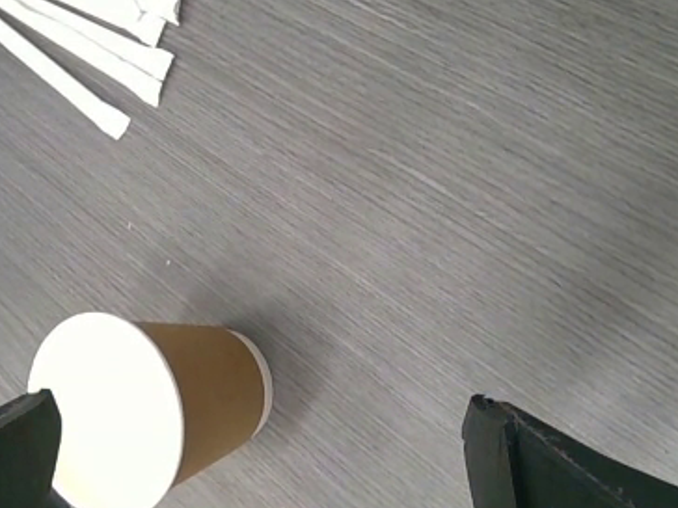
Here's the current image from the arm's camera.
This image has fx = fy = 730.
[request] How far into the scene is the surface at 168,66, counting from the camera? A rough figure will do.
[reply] ~39 centimeters
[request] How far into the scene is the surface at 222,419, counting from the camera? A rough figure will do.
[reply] ~31 centimeters
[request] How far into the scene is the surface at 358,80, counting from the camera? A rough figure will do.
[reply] ~34 centimeters
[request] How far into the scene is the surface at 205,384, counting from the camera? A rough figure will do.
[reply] ~30 centimeters
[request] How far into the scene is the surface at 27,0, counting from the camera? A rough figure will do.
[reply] ~44 centimeters
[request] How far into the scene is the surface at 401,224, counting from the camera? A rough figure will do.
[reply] ~33 centimeters
